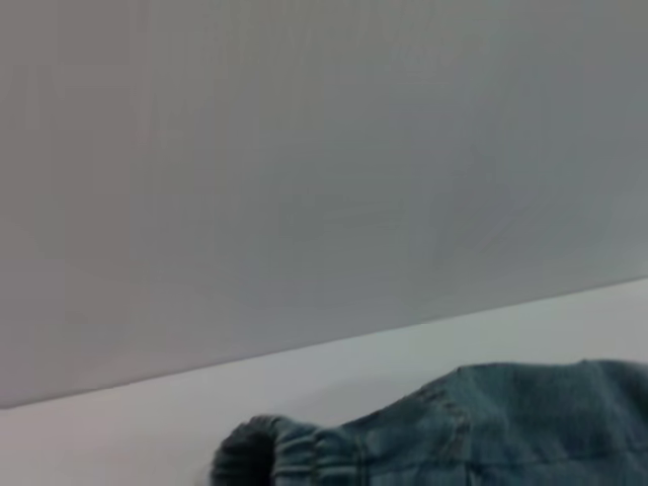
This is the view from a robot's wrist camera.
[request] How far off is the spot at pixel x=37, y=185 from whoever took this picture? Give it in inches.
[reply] 10.2 inches
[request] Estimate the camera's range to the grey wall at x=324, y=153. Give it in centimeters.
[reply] 31.2 centimeters
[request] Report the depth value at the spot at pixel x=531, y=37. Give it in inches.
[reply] 12.8 inches
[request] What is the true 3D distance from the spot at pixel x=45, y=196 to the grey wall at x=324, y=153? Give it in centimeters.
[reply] 13.1 centimeters
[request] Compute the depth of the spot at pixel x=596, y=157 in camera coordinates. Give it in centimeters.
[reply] 40.5 centimeters
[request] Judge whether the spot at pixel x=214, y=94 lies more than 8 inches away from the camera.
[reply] yes
